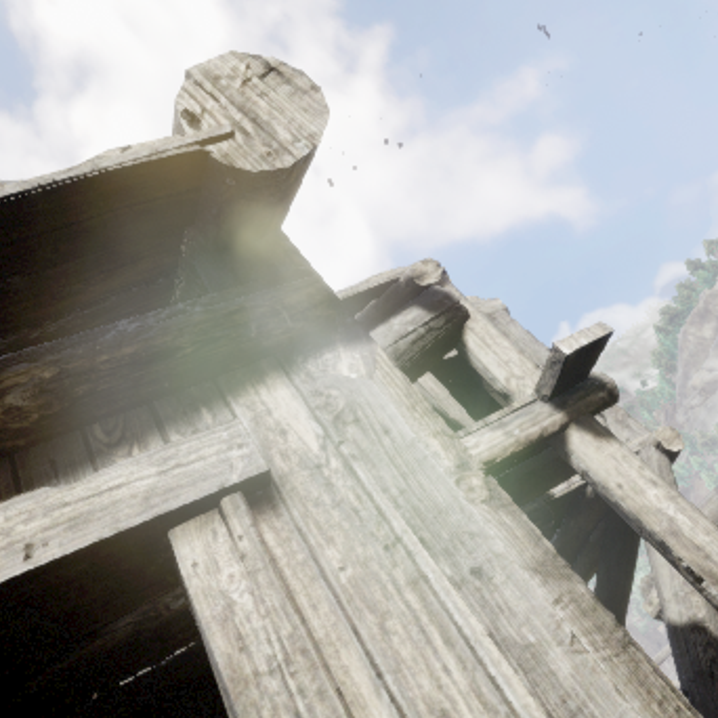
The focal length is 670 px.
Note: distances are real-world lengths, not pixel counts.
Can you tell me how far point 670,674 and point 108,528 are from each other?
9463 centimetres

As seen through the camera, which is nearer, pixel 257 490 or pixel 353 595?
pixel 353 595

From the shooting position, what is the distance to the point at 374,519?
2.04 metres

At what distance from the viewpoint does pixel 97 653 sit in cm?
397

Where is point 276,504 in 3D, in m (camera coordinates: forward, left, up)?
(2.07, 0.26, -0.43)

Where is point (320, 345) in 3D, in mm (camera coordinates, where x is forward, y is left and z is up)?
(2495, 156, 60)

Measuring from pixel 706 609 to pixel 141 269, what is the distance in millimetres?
6440

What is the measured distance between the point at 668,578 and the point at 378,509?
6181 millimetres

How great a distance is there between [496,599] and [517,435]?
11.3 feet

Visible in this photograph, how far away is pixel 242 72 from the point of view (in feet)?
7.73

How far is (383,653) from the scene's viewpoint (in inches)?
70.7

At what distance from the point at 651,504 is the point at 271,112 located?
4.04 metres

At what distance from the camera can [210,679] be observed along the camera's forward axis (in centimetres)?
492

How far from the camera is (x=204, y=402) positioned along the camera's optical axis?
2.32 m

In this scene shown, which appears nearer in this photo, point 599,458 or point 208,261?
point 208,261

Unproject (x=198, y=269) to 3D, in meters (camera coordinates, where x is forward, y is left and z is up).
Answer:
(2.98, 0.74, 0.41)

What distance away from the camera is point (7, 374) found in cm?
219

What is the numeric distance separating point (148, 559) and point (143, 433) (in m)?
0.40

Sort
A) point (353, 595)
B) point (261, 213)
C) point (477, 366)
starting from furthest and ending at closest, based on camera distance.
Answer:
point (477, 366), point (261, 213), point (353, 595)

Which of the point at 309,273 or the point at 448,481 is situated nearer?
the point at 448,481

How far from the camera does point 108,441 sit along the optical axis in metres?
2.21

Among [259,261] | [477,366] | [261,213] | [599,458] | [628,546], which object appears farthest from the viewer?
[628,546]

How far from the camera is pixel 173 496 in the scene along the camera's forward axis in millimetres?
1953
